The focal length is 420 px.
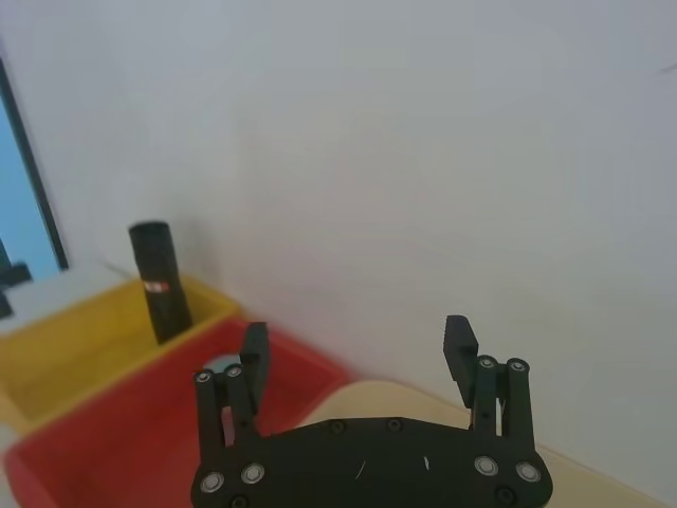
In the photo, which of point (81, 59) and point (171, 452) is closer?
point (171, 452)

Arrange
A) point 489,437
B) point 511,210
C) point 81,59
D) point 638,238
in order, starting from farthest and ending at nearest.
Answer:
point 81,59
point 511,210
point 638,238
point 489,437

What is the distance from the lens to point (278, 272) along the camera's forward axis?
0.453 meters

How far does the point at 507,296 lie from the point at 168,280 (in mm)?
379

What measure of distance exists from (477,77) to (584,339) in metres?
0.184

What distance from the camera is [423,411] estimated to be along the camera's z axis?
35.8 cm

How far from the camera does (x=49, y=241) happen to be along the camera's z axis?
892 mm

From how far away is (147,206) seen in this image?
23.10 inches

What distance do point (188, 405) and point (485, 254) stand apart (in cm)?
34.8

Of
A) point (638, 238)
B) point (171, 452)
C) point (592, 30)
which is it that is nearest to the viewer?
point (592, 30)

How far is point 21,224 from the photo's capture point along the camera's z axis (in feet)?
3.600

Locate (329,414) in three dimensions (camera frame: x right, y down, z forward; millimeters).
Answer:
(-9, 140, 361)

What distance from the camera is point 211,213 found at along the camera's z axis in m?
0.494

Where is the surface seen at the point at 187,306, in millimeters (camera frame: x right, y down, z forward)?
(-195, 67, 530)

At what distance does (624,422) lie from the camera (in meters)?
0.278

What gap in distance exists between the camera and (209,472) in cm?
10.4

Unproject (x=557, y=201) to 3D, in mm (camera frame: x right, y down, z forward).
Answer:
(133, -32, 252)

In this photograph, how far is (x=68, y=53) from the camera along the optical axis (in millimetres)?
578

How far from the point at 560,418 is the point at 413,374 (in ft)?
0.404

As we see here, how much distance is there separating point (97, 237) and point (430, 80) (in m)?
0.703

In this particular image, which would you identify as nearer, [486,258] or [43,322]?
[486,258]

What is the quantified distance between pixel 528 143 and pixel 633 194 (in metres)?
0.063

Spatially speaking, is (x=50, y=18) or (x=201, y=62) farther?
(x=50, y=18)
